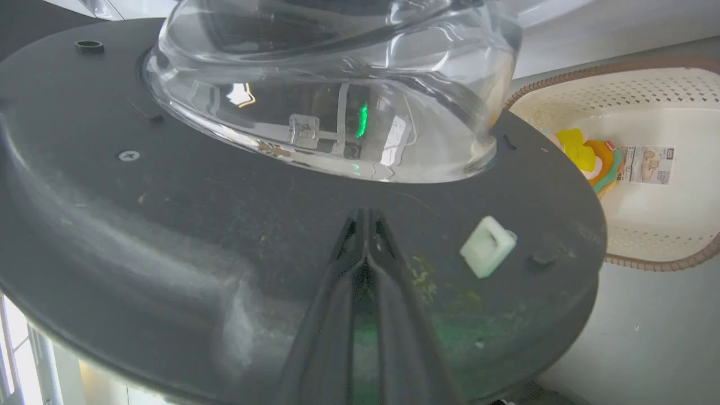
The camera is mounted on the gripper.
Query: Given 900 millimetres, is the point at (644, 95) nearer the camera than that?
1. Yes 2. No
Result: 1
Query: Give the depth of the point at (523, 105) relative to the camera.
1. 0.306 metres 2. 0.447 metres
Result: 2
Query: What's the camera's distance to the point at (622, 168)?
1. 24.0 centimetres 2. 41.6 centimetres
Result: 2
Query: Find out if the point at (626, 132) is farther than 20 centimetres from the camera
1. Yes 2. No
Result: 1
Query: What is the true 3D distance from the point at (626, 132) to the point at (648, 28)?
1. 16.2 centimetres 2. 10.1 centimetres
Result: 1
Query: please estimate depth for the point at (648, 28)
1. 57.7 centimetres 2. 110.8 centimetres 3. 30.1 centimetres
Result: 3
